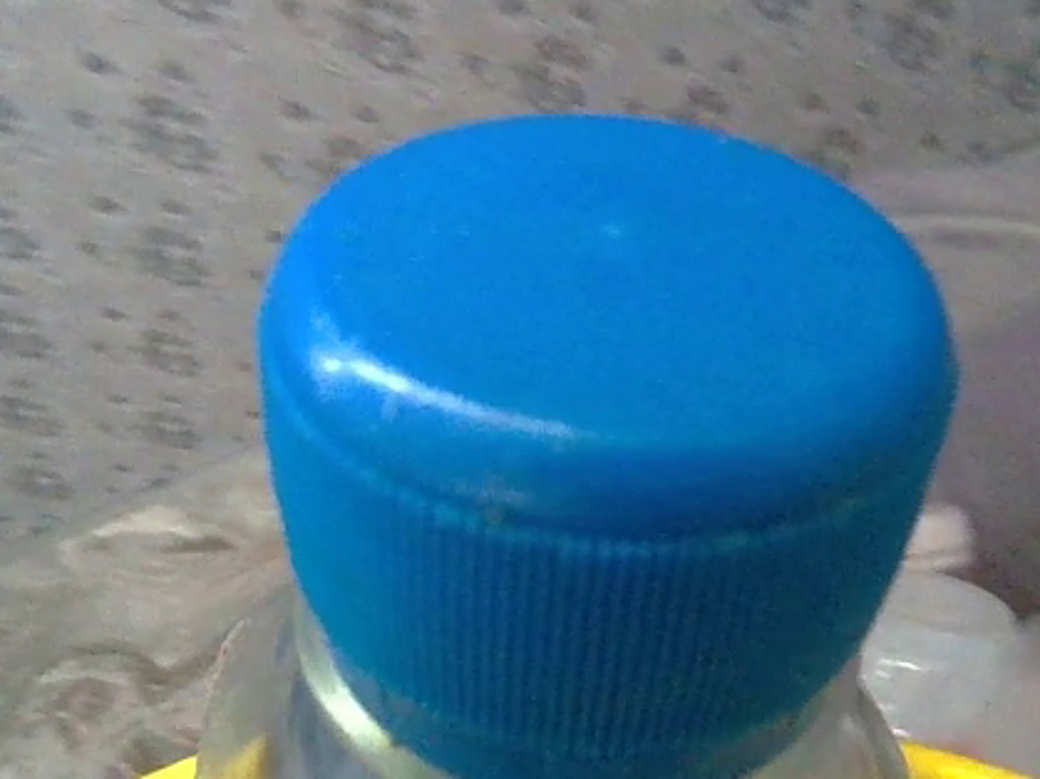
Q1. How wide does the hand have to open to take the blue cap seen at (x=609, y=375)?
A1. roughly 0.039 m

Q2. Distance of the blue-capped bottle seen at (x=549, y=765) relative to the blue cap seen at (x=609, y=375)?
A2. roughly 0.024 m

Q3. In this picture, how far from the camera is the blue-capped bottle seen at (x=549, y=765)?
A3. 0.058 m from the camera.

